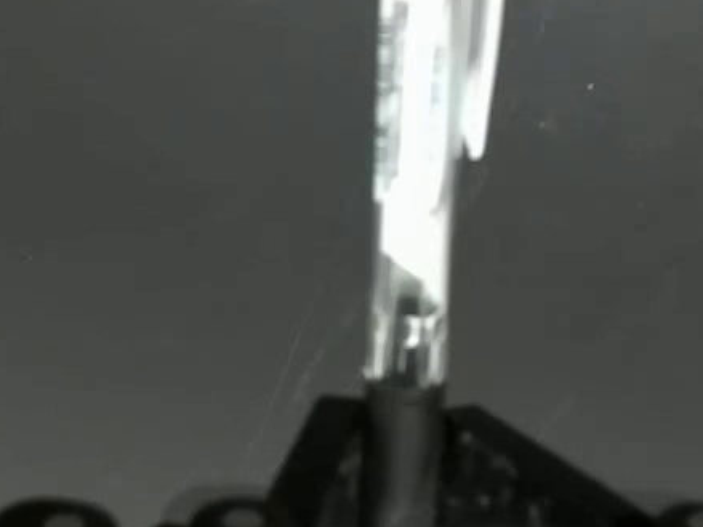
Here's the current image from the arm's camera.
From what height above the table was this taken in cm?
27.6 cm
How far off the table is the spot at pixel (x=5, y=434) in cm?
0.0 cm
